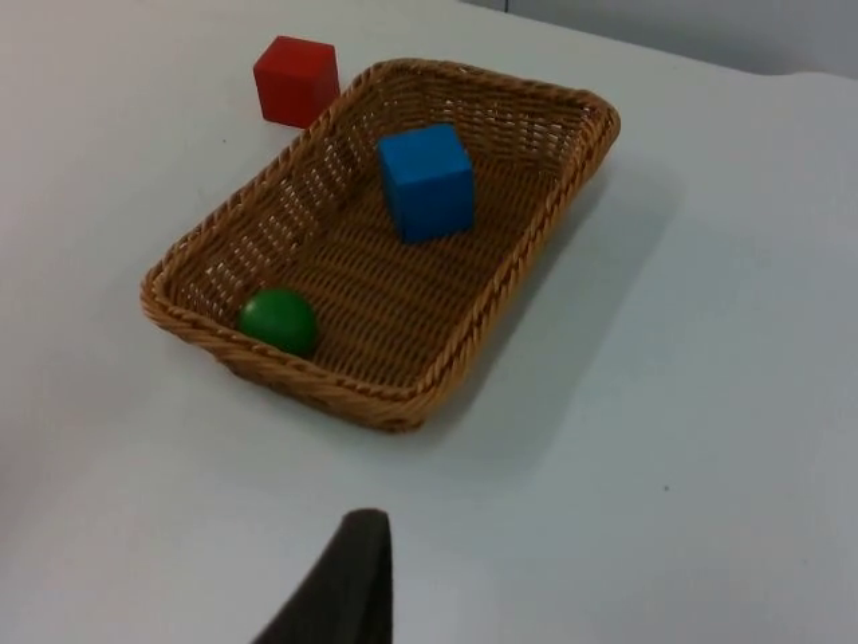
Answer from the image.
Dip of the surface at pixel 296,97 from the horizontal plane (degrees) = 90 deg
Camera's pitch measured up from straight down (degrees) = 42 deg
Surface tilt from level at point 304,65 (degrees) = 1 deg
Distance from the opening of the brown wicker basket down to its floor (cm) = 5.2 centimeters
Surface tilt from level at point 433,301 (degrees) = 2 deg
